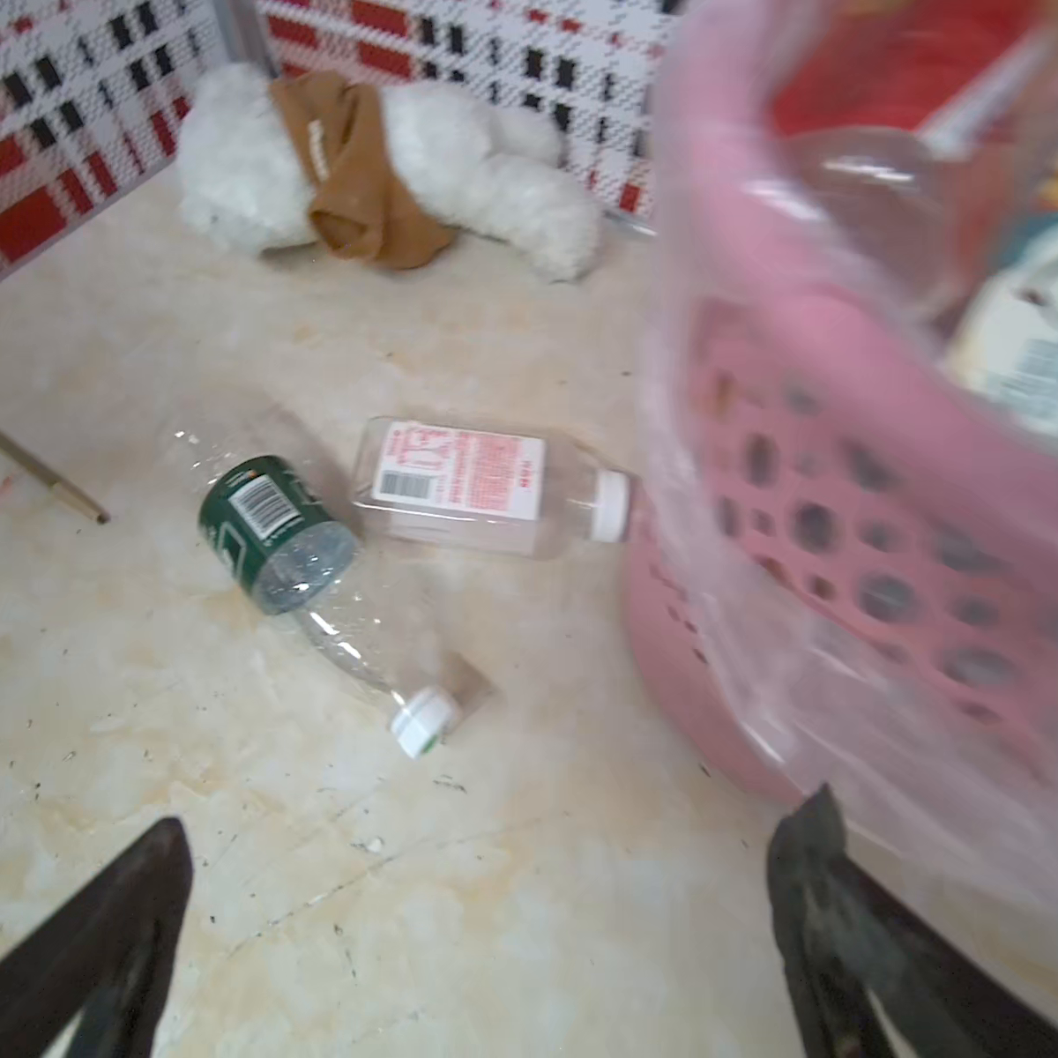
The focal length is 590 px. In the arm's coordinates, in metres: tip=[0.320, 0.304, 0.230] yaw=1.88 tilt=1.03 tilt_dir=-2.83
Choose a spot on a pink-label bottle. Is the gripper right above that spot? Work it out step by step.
Pink-label bottle: at (469, 486)
Spot straight below the gripper: (466, 906)
Error right in the picture ≈ 0.000 m
Error up in the picture ≈ 0.186 m
Picture right, in the arm's axes = (cos(yaw), sin(yaw)) = (cos(1.88), sin(1.88)) = (-0.304, 0.953)
Picture up, in the arm's axes = (-sin(yaw), cos(yaw)) = (-0.953, -0.304)
Move = error right × picture right + error up × picture up = 0.000 × (-0.304, 0.953) + 0.186 × (-0.953, -0.304) = (-0.177, -0.057) m
Goal = tip + move = (0.320, 0.304) + (-0.177, -0.057) = (0.143, 0.247) m
Distance to move = √((-0.177)² + (-0.057)²) = 0.186 m
Lined up (within 0.02 m)? 0.186 ≥ 0.02, so no
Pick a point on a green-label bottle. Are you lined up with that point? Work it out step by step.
Green-label bottle: at (271, 525)
Spot straight below the gripper: (466, 906)
Error right in the picture ≈ -0.101 m
Error up in the picture ≈ 0.152 m
Picture right, in the arm's axes = (cos(yaw), sin(yaw)) = (cos(1.88), sin(1.88)) = (-0.304, 0.953)
Picture up, in the arm's axes = (-sin(yaw), cos(yaw)) = (-0.953, -0.304)
Move = error right × picture right + error up × picture up = -0.101 × (-0.304, 0.953) + 0.152 × (-0.953, -0.304) = (-0.114, -0.142) m
Goal = tip + move = (0.320, 0.304) + (-0.114, -0.142) = (0.206, 0.162) m
Distance to move = √((-0.114)² + (-0.142)²) = 0.182 m
Lined up (within 0.02 m)? 0.182 ≥ 0.02, so no
